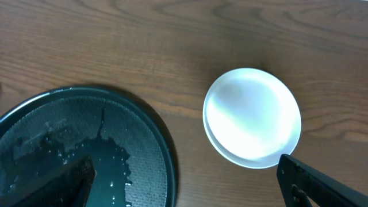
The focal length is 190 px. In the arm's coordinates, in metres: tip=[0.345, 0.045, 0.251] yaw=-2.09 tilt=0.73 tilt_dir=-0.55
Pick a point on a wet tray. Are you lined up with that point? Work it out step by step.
Wet tray: at (141, 151)
Where the gripper would land if lowered straight down: (178, 163)
Gap right in the image: about -0.068 m
Gap up in the image: about 0.020 m
Image right, in the arm's axes = (cos(yaw), sin(yaw)) = (cos(-2.09), sin(-2.09)) = (-0.496, -0.868)
Image up, in the arm's axes = (-sin(yaw), cos(yaw)) = (0.868, -0.496)
Move = gap right * image right + gap up * image up = -0.068 * (-0.496, -0.868) + 0.020 * (0.868, -0.496) = (0.051, 0.049) m
New position = tip + move = (0.345, 0.045) + (0.051, 0.049) = (0.396, 0.094) m
Distance to move = sqrt(0.051^2 + 0.049^2) = 0.071 m
Lined up (within 0.02 m)? 0.071 >= 0.02, so no
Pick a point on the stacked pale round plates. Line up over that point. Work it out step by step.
Stacked pale round plates: at (252, 117)
Where the gripper would land if lowered straight down: (178, 163)
Gap right in the image: about 0.142 m
Gap up in the image: about 0.086 m
Image right, in the arm's axes = (cos(yaw), sin(yaw)) = (cos(-2.09), sin(-2.09)) = (-0.496, -0.868)
Image up, in the arm's axes = (-sin(yaw), cos(yaw)) = (0.868, -0.496)
Move = gap right * image right + gap up * image up = 0.142 * (-0.496, -0.868) + 0.086 * (0.868, -0.496) = (0.004, -0.166) m
New position = tip + move = (0.345, 0.045) + (0.004, -0.166) = (0.349, -0.121) m
Distance to move = sqrt(0.004^2 + (-0.166)^2) = 0.166 m
Lined up before moving (within 0.02 m)? 0.166 >= 0.02, so no
